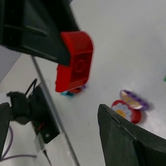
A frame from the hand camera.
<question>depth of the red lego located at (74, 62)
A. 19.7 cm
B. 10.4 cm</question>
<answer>A.</answer>
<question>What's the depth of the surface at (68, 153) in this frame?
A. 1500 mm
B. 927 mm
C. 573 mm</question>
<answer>C.</answer>
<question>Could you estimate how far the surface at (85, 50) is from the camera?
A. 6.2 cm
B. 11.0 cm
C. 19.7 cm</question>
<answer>C.</answer>
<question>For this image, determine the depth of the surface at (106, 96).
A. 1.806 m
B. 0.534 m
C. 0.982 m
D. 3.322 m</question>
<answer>B.</answer>
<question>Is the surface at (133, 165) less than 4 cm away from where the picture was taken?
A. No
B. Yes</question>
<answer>A.</answer>
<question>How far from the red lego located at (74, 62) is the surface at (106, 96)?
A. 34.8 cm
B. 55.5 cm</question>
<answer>A.</answer>
